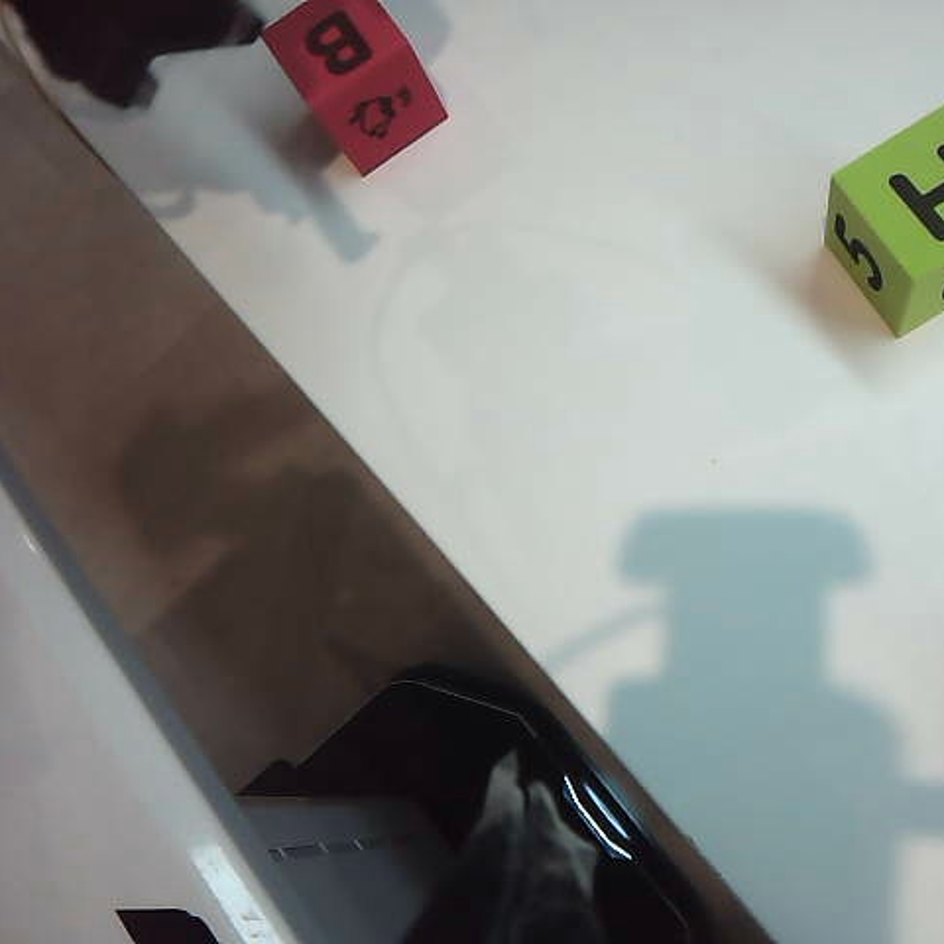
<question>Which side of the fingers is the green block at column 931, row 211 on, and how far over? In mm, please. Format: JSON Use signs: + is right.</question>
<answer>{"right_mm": 116}</answer>
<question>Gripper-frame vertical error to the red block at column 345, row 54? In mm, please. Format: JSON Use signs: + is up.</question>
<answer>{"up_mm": 33}</answer>
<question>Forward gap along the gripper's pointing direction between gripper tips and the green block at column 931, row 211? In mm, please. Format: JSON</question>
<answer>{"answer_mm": 252}</answer>
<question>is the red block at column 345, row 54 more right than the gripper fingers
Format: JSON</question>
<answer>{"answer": false}</answer>
